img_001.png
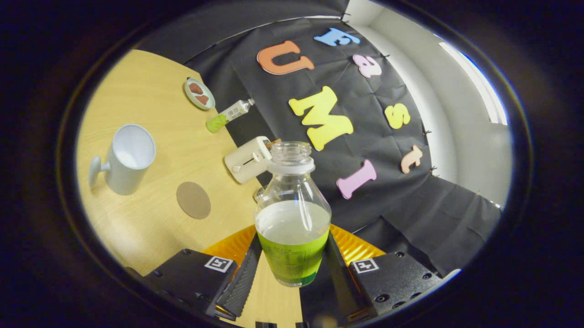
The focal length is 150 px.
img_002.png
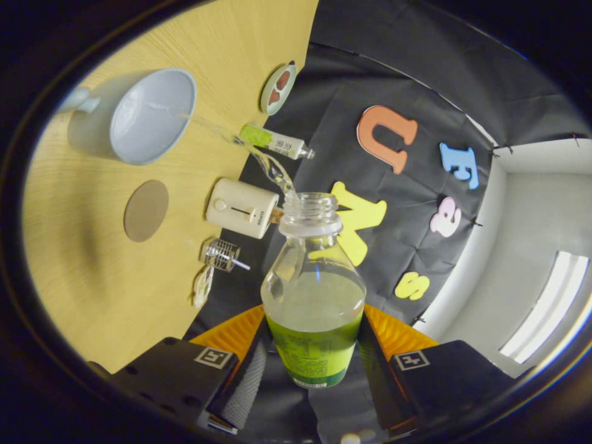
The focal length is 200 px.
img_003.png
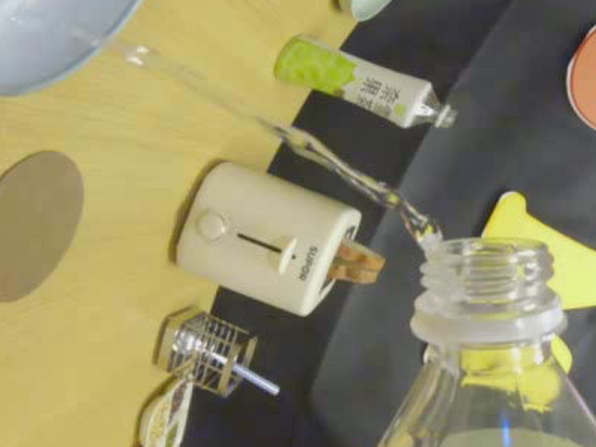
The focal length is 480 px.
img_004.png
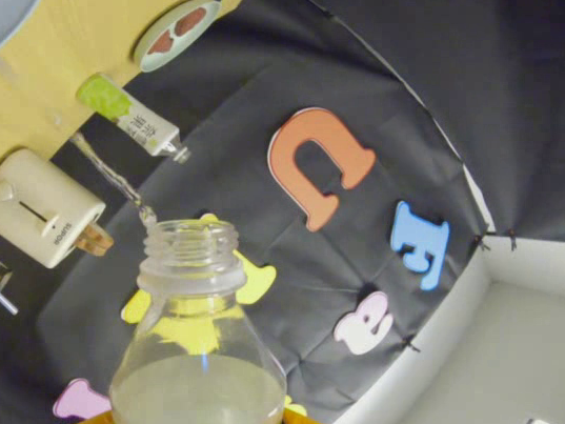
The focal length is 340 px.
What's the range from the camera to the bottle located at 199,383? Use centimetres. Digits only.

8.3

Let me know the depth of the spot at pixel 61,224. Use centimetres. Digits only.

36.9

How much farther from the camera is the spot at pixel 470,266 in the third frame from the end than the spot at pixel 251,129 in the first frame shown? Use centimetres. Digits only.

19.2

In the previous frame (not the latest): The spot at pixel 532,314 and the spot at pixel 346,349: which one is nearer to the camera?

spot at pixel 532,314

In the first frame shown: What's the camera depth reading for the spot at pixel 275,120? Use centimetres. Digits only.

72.0

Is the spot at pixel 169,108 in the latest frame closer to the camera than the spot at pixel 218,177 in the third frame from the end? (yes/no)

no

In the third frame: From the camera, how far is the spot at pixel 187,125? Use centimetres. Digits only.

48.1

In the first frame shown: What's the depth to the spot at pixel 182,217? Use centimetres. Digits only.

21.9

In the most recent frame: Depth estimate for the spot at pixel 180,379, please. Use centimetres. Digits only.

8.3

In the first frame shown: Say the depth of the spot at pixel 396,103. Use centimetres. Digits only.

70.0

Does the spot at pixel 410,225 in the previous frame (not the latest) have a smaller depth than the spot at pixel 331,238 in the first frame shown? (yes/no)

no

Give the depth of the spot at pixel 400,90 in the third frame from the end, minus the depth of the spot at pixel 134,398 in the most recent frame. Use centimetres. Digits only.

54.2

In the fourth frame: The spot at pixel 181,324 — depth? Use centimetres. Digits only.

9.0

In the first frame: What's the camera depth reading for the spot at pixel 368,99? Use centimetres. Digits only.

69.6

